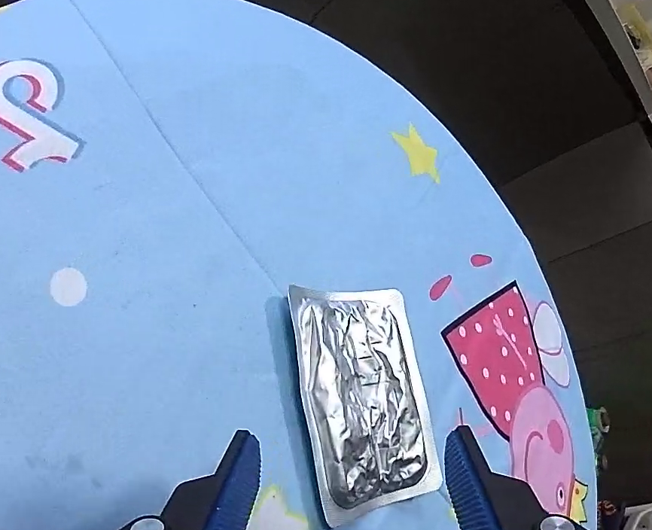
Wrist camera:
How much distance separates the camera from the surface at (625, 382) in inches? Estimated at 45.5 inches.
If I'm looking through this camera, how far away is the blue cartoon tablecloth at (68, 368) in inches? Somewhere near 4.9 inches.
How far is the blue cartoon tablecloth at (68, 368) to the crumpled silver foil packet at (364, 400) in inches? Close to 4.5 inches.
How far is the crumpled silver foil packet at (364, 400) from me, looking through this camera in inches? The camera is 7.2 inches from the crumpled silver foil packet at (364, 400).
